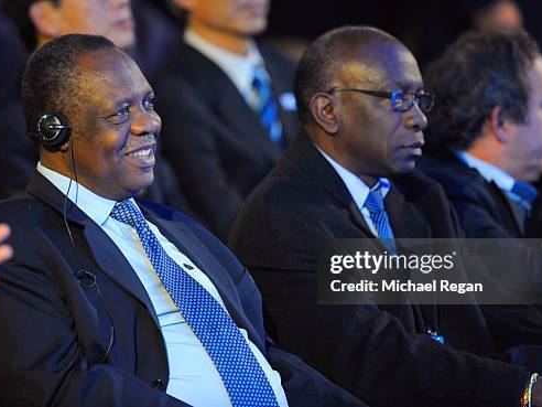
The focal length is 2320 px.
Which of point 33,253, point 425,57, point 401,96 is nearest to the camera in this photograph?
point 33,253

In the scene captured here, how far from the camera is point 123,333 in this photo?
548cm

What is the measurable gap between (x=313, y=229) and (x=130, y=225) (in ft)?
2.54

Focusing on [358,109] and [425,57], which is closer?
[358,109]

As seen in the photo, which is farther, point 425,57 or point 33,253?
point 425,57

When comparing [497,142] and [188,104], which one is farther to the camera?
[188,104]

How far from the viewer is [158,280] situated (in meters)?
5.81

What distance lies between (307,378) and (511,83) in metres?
2.66

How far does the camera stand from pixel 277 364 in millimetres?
6074

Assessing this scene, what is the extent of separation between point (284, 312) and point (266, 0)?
4.82 m

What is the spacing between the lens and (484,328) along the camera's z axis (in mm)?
7117

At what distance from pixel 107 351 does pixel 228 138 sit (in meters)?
4.59

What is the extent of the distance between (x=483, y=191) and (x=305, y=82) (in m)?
0.98

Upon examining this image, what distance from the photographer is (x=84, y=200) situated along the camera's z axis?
5.83 metres

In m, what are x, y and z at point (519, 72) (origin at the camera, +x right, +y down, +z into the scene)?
(0.90, -0.48, 8.41)

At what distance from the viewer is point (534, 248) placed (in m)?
7.60

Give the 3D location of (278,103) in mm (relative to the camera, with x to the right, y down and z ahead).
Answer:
(33, -456, 10547)

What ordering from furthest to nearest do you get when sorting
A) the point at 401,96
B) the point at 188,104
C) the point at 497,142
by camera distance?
the point at 188,104 > the point at 497,142 > the point at 401,96

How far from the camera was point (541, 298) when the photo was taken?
747cm

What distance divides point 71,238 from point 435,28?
7.64m

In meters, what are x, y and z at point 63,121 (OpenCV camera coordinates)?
(-0.52, -0.20, 5.82)

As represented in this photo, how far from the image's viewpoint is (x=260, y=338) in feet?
20.0

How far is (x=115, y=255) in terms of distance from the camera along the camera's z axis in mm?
5654
